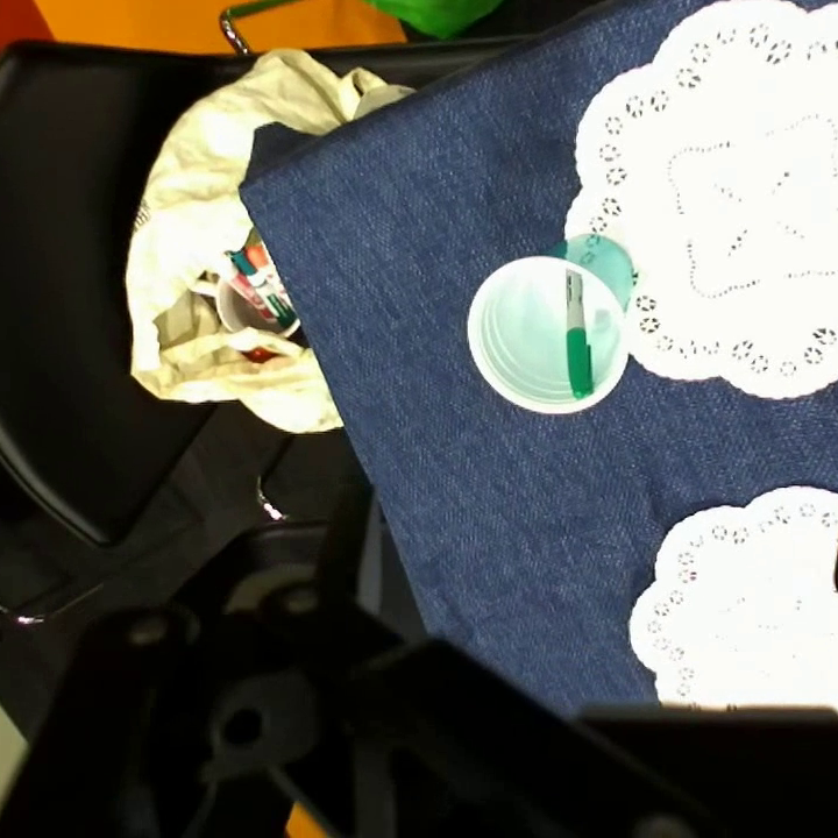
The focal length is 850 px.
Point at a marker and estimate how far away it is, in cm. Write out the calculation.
Position in the image: (576, 332)
Endpoints: (572, 272), (582, 399)
Size in the image = √((582 − 572)² + (399 − 272)²) = 127 px
Actual size ≈ 7.9 cm
Distance = focal length × actual size / size in the image = 850 × 7.9 / 127 = 52.9 cm
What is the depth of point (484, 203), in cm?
59.8
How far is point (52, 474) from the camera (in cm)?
76.2
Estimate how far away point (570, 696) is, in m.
0.769
